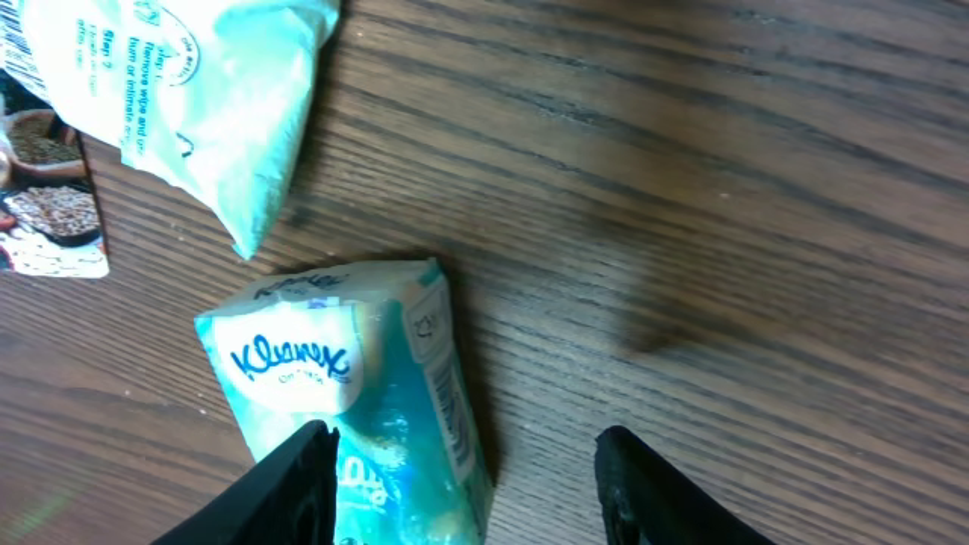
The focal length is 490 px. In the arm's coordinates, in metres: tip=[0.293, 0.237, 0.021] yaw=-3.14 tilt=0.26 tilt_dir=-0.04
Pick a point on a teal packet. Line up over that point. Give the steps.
Teal packet: pixel (327, 341)
Where the gripper would land: (511, 367)
Offset right in the image ≈ -0.031 m
Offset up in the image ≈ 0.018 m
Image right, in the arm's axes = (cos(yaw), sin(yaw)) = (cos(-3.14), sin(-3.14)) = (-1.000, -0.002)
Image up, in the arm's axes = (-sin(yaw), cos(yaw)) = (0.002, -1.000)
Move = offset right * image right + offset up * image up = -0.031 * (-1.000, -0.002) + 0.018 * (0.002, -1.000) = (0.031, -0.018) m
Target = tip + move = (0.293, 0.237) + (0.031, -0.018) = (0.324, 0.219) m
Length of the move = sqrt(0.031^2 + (-0.018)^2) = 0.036 m
Already lined up (within 0.02 m)? 0.036 >= 0.02, so no
